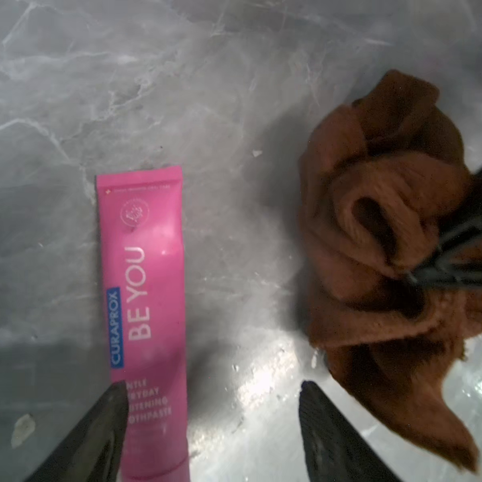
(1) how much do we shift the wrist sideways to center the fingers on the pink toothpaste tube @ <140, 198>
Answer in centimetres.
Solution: 3.9 centimetres left
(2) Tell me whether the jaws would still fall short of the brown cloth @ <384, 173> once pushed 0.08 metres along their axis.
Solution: no
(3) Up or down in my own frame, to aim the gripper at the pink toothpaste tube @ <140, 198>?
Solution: up
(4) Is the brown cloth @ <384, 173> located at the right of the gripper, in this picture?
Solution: yes
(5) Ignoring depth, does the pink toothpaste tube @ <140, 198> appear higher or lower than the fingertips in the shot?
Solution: higher
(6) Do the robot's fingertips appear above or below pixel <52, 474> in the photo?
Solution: above
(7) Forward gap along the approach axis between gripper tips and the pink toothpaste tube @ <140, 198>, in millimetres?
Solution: approximately 64 millimetres
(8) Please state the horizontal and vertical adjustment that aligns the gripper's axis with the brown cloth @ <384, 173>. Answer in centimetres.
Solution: 5.9 centimetres right / 6.5 centimetres up
